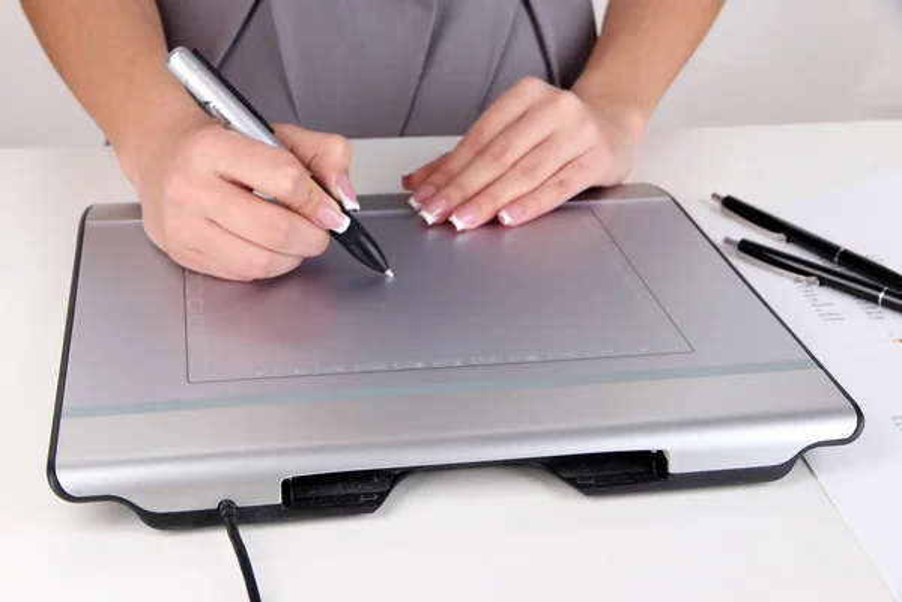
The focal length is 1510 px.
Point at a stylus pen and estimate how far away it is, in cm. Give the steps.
Location: (263, 131)
Endpoints: (173, 50), (393, 276)
Size in pixels = √((393 − 173)² + (276 − 50)²) = 315 px
Real size ≈ 15.7 cm
Depth = focal length × real size ÷ size in pixels = 1510 × 15.7 ÷ 315 = 75.3 cm
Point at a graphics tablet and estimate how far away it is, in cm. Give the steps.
Location: (427, 364)
Endpoints: (60, 383), (806, 352)
Size in pixels = √((806 − 60)² + (383 − 352)²) = 747 px
Real size ≈ 34.5 cm
Depth = focal length × real size ÷ size in pixels = 1510 × 34.5 ÷ 747 = 69.7 cm
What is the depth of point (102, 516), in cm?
67.6
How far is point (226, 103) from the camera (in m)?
0.752
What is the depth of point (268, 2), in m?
0.977
